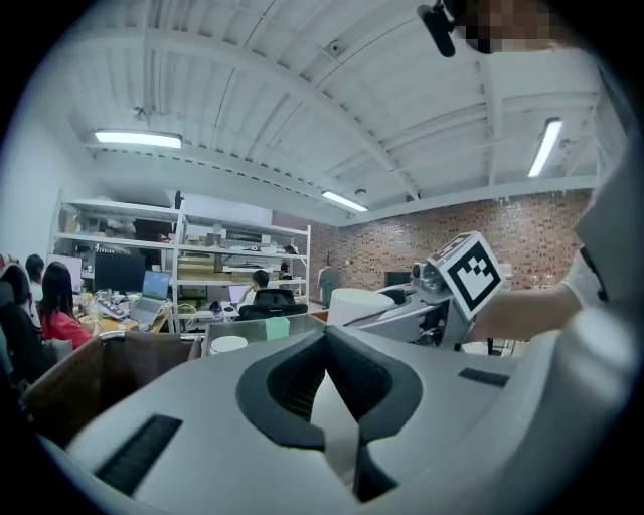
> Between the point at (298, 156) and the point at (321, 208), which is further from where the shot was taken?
point at (321, 208)
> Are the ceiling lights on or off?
They are on.
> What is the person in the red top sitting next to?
A desk with computers on it.
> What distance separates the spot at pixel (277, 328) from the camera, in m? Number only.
0.39
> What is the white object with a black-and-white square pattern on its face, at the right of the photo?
It is a cube-shaped visual marker attached to a hand-held gripper.
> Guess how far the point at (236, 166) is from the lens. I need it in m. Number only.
1.99
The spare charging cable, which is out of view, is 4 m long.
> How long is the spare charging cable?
4 m
